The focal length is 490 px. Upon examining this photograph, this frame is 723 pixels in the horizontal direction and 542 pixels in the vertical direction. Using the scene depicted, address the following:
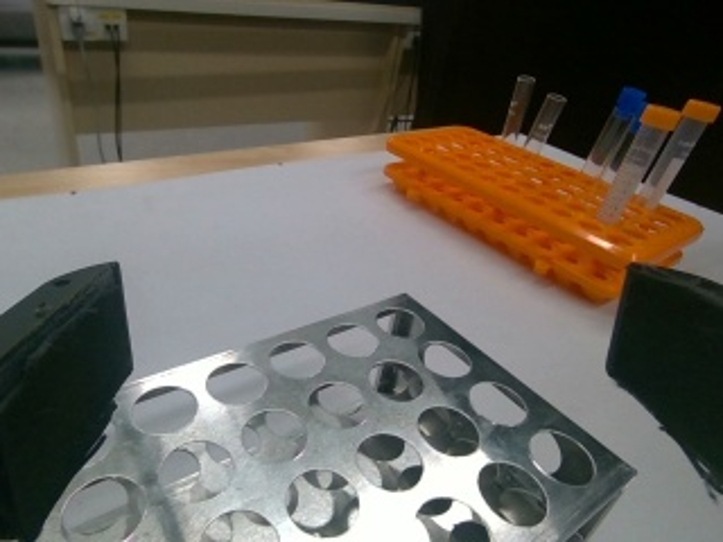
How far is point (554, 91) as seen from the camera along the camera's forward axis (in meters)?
1.358

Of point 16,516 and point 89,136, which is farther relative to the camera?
point 89,136

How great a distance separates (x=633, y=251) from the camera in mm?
340

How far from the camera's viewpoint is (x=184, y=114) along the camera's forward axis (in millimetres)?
1568

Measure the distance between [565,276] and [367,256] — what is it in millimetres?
146

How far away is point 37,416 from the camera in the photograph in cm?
6.1

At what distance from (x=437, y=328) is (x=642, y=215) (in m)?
0.286

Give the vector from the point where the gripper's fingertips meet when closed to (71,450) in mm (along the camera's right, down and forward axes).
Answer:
(-43, 25, -43)

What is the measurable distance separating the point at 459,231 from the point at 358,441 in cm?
32.0

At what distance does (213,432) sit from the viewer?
0.443ft

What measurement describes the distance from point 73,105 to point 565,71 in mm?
1375

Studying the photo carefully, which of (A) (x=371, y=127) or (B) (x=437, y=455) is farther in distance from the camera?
(A) (x=371, y=127)

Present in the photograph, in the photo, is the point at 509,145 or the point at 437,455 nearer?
the point at 437,455

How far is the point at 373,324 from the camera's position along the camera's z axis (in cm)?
18.8

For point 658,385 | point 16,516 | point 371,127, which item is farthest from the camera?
point 371,127

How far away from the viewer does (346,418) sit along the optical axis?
0.148m

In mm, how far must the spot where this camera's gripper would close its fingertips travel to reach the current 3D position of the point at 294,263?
246

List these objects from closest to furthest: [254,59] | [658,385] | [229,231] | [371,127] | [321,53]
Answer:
1. [658,385]
2. [229,231]
3. [254,59]
4. [321,53]
5. [371,127]

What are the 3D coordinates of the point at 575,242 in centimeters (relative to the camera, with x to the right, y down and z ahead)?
(14.8, -2.0, 35.7)

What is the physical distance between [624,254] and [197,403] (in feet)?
0.980

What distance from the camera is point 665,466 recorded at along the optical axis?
0.835 ft

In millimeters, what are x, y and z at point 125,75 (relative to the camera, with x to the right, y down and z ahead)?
(-705, -584, 1400)

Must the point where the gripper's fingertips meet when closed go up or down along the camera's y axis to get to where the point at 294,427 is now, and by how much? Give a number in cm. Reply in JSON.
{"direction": "down", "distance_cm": 4.4}

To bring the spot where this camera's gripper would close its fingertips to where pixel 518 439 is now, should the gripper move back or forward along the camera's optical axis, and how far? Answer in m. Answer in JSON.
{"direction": "forward", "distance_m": 0.042}

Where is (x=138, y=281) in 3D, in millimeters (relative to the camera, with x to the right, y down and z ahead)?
(-144, 7, 305)

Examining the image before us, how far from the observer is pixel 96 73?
1352 mm

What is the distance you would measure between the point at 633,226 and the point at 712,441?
33.3 cm
